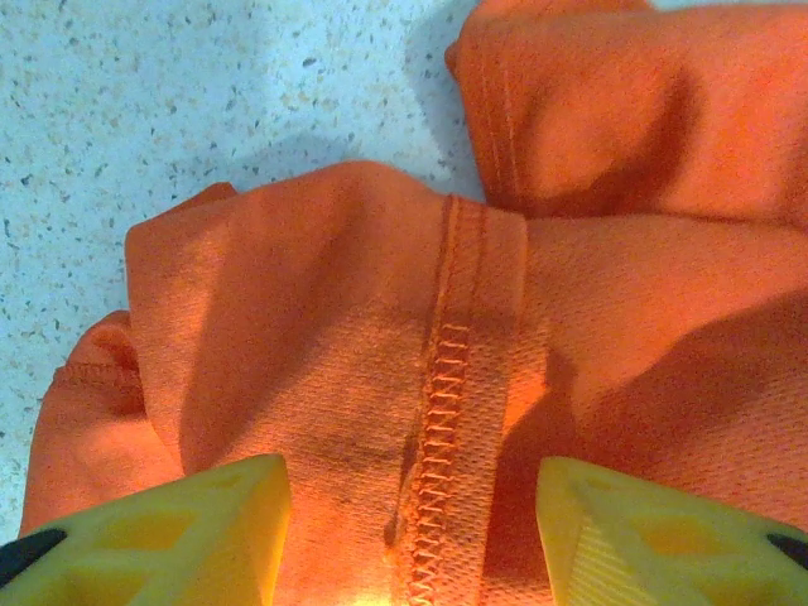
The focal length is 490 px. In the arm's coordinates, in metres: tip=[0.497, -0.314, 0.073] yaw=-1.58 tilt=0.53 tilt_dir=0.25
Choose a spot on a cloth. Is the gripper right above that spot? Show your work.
Cloth: pixel (402, 337)
Where the gripper would land: (415, 472)
Gap right in the picture ≈ -0.003 m
Gap up in the picture ≈ 0.027 m
Picture right, in the arm's axes = (cos(yaw), sin(yaw)) = (cos(-1.58), sin(-1.58)) = (-0.009, -1.000)
Picture up, in the arm's axes = (-sin(yaw), cos(yaw)) = (1.000, -0.009)
Move = gap right × picture right + gap up × picture up = -0.003 × (-0.009, -1.000) + 0.027 × (1.000, -0.009) = (0.027, 0.003) m
Goal = tip + move = (0.497, -0.314) + (0.027, 0.003) = (0.524, -0.311) m
Length of the move = √(0.027² + 0.003²) = 0.027 m
Lined up (within 0.02 m)? 0.027 ≥ 0.02, so no
